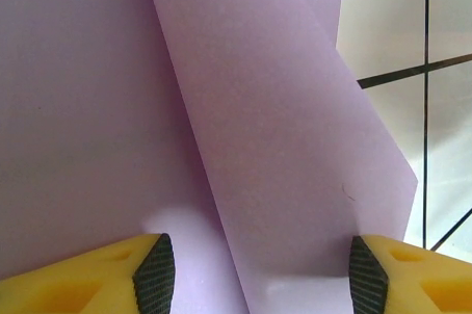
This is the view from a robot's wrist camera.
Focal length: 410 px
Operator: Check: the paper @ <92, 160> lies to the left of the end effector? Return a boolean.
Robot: True
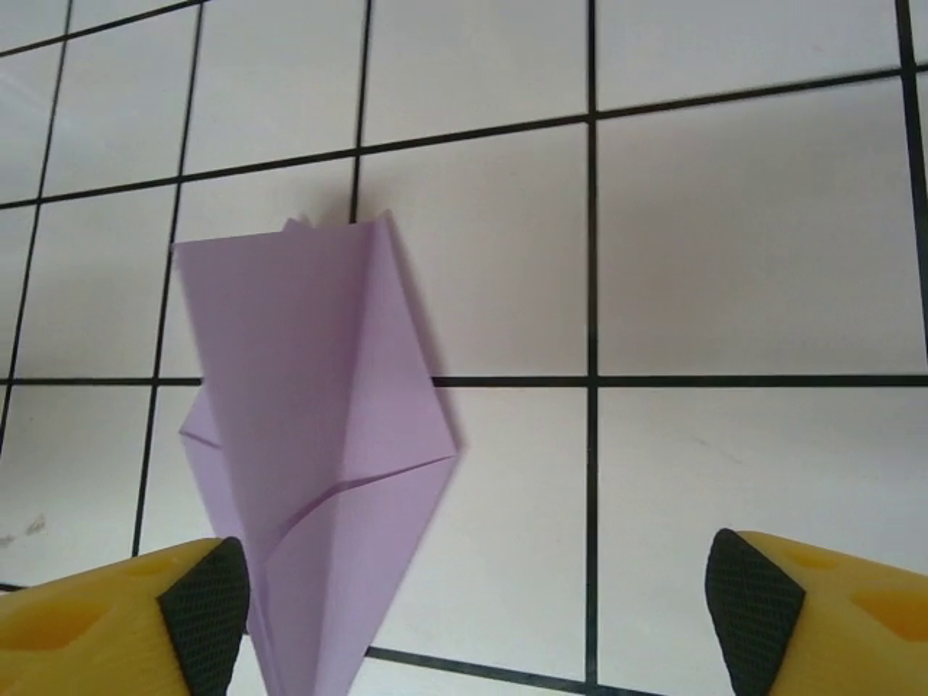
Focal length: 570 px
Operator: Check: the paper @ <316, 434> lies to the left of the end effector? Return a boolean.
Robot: True
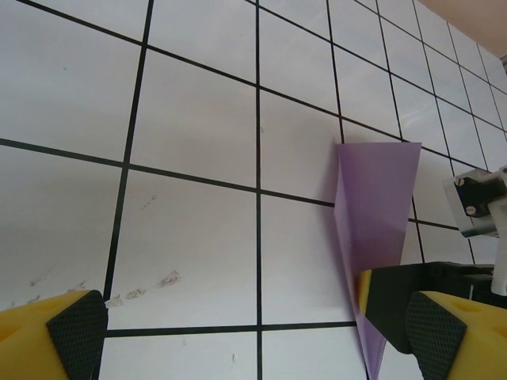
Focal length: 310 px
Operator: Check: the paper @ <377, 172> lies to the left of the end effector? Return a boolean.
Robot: False
